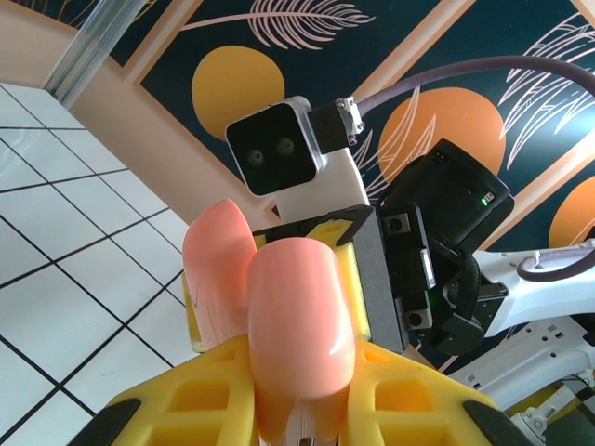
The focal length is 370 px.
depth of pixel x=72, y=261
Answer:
roughly 40.5 cm
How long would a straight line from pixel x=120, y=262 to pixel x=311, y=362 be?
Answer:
roughly 46.0 cm
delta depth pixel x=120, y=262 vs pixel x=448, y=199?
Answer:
roughly 23.9 cm
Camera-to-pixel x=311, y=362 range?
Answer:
roughly 6.4 cm
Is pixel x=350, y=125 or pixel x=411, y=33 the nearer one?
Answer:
pixel x=350, y=125
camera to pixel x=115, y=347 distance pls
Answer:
roughly 36.7 cm
